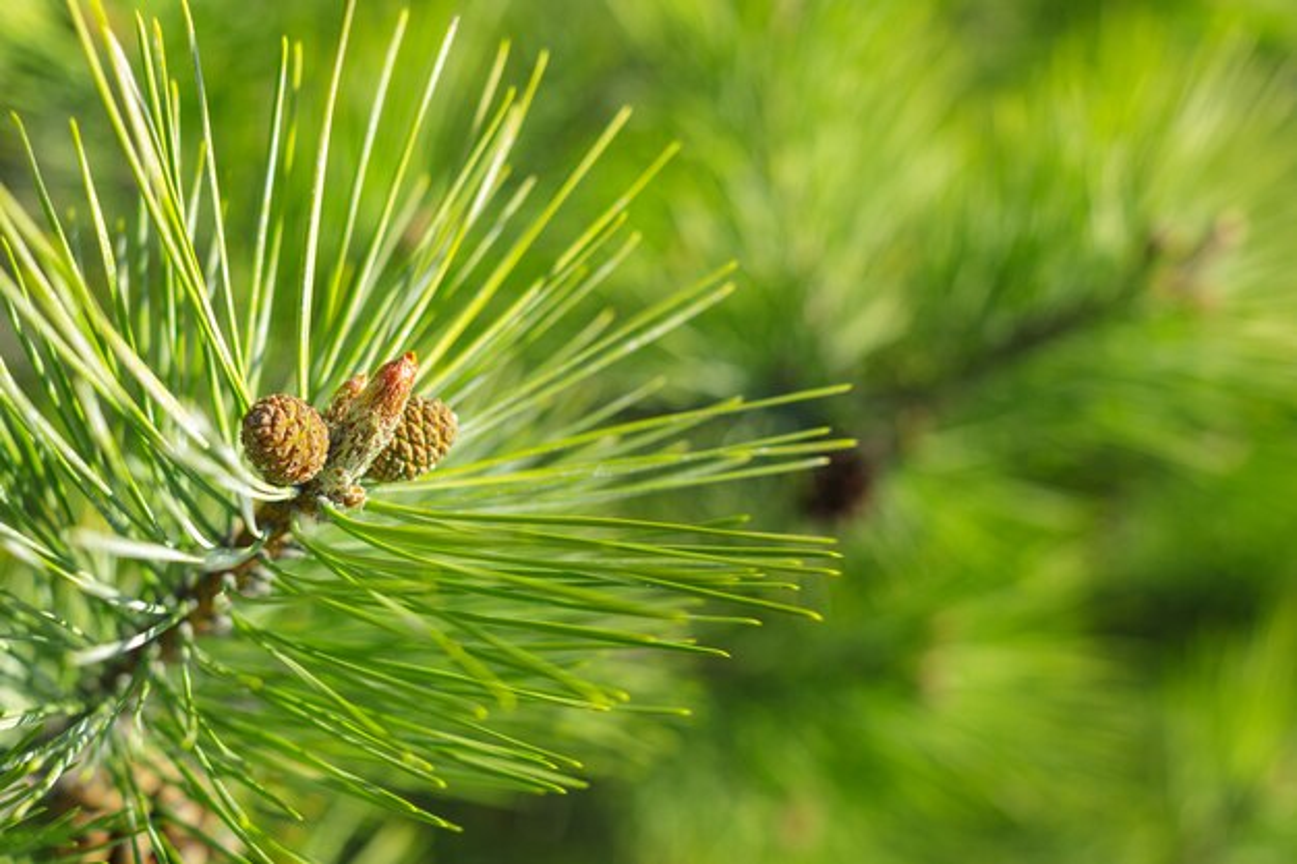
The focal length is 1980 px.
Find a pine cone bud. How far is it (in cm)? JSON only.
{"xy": [363, 427], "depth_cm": 39.0}
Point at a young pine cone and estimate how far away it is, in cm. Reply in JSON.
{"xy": [284, 440], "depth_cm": 38.4}
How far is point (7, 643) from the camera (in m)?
0.424
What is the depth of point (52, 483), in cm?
42.6
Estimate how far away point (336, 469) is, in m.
0.399
